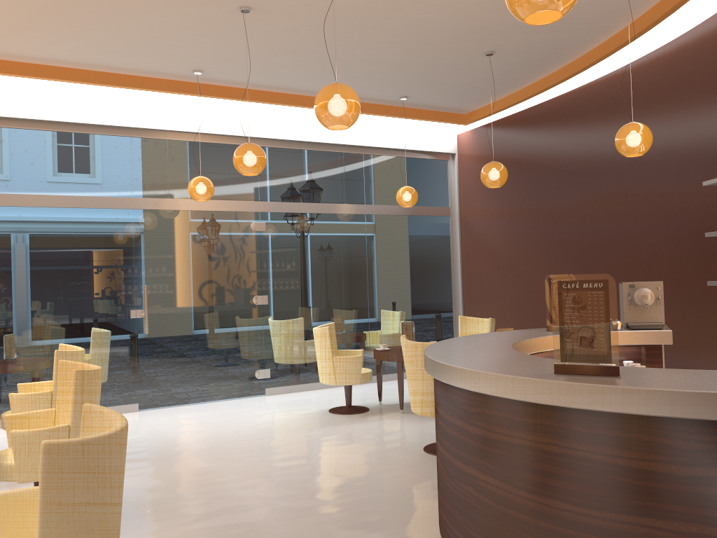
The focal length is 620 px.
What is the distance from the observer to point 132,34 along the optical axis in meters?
6.08

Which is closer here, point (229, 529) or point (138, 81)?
point (229, 529)

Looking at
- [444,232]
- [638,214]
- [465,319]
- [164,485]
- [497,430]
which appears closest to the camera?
[497,430]

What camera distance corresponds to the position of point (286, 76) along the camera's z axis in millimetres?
7474

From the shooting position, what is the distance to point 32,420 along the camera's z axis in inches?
172

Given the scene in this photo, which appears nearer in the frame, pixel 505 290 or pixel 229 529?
pixel 229 529

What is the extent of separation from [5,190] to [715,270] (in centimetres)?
745

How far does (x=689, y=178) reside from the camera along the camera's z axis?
5.99 m

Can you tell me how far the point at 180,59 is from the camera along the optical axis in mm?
6778

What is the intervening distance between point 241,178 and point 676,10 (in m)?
5.35

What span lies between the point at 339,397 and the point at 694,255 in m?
4.48

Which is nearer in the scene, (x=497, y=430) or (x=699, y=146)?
(x=497, y=430)

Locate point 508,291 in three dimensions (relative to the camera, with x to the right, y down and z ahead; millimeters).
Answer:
(2162, 318, 8940)

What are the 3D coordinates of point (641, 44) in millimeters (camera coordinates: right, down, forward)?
(2944, -2339, 6471)

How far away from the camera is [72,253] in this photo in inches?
290

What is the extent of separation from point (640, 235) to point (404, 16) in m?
3.41

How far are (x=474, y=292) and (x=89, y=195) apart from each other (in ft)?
18.4

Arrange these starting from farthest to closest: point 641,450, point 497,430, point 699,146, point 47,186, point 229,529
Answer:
point 47,186 > point 699,146 > point 229,529 > point 497,430 > point 641,450

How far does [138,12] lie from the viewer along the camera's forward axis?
5.59 meters

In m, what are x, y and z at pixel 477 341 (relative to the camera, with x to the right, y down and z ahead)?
(0.77, 0.47, 4.02)

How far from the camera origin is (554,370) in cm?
263

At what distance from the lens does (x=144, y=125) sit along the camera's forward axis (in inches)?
303

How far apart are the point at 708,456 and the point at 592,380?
0.45m
